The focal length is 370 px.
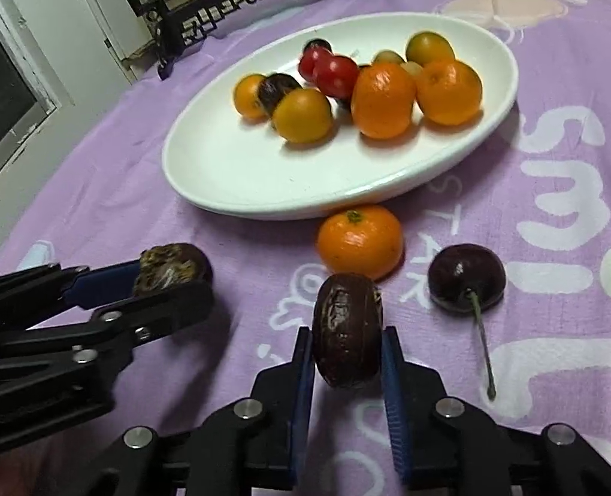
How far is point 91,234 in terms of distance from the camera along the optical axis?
0.949 ft

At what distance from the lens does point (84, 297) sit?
160mm

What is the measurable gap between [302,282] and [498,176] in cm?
11.9

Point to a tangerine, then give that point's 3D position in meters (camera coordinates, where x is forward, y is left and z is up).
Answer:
(360, 240), at (0.152, -0.023, 0.003)

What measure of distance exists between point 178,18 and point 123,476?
0.688 m

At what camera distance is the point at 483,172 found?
0.598ft

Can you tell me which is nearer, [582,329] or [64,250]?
[582,329]

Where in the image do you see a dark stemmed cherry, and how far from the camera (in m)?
(466,276), 0.125 m

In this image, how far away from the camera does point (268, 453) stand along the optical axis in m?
0.068

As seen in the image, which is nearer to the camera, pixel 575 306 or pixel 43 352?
pixel 43 352

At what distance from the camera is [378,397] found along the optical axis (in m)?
0.133

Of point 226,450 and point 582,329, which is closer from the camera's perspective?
point 226,450

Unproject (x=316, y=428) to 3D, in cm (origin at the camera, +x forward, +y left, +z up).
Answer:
(13.4, -0.3, -7.2)

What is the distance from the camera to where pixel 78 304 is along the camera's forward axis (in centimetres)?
15.9

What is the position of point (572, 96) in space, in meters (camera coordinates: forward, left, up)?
(0.188, -0.180, 0.106)

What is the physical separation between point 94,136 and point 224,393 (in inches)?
19.87

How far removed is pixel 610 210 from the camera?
0.133 meters

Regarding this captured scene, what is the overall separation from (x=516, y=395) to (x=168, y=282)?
0.489 ft

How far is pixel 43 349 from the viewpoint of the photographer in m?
0.095
